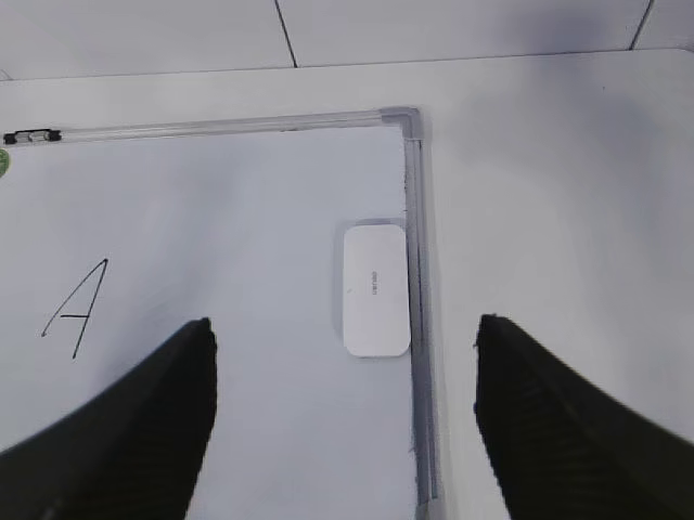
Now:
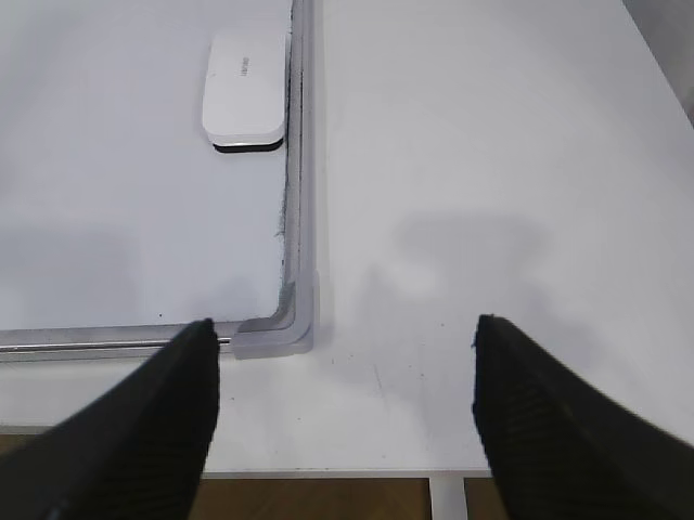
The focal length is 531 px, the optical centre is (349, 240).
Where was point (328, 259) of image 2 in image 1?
[452, 473]
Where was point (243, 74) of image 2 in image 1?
[374, 292]
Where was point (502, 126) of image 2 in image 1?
[608, 326]
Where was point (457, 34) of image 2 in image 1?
[565, 203]
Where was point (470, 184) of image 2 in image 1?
hidden
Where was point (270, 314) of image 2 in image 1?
out of view
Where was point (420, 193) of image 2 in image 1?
hidden
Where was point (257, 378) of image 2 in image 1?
out of view
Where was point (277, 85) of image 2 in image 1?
[403, 304]
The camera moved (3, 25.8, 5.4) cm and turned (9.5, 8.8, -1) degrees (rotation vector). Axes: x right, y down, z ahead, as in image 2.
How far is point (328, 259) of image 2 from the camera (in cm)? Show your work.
Match in image 1: (452, 473)
Lens distortion: small
Without the rotation = (452, 473) rotated by (-9.5, -8.8, 1) degrees = (369, 583)
Parallax in y = 583 - 259 = 324 px
Pixels from centre = 583 - 240 = 343 px
Depth = (focal length × move down - pixels from centre × move ahead) / parallax = (531 × 25.8 - 343 × 5.4) / 324 = (13699.8 - 1852.2) / 324 = 11847.6 / 324 = 36.6 cm
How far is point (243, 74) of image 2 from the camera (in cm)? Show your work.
Match in image 1: (374, 292)
Lens distortion: small
Without the rotation = (374, 292) rotated by (-9.5, -8.8, 1) degrees = (290, 384)
Parallax in y = 384 - 74 = 310 px
Pixels from centre = 384 - 240 = 144 px
Depth = (focal length × move down - pixels from centre × move ahead) / parallax = (531 × 25.8 - 144 × 5.4) / 310 = (13699.8 - 777.6) / 310 = 12922.2 / 310 = 41.7 cm
